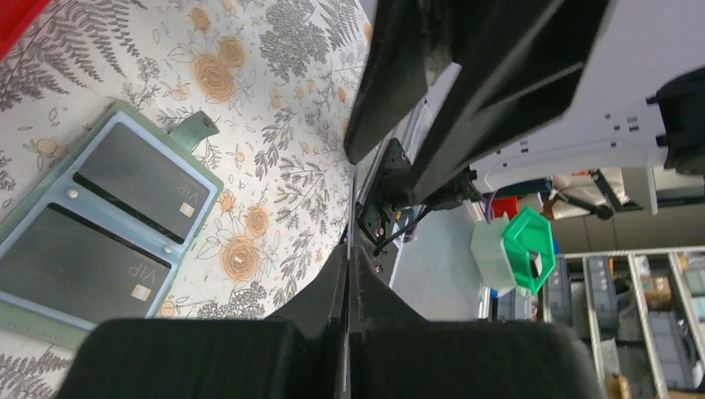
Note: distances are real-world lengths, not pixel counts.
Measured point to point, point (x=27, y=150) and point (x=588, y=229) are four hundred thirty-five centimetres apart.
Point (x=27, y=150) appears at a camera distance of twenty-one centimetres.
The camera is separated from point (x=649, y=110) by thirty-six centimetres.
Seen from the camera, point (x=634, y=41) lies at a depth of fifty-eight centimetres.
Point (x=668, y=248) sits three hundred twenty-six centimetres from the camera.
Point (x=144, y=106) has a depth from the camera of twenty-eight centimetres.
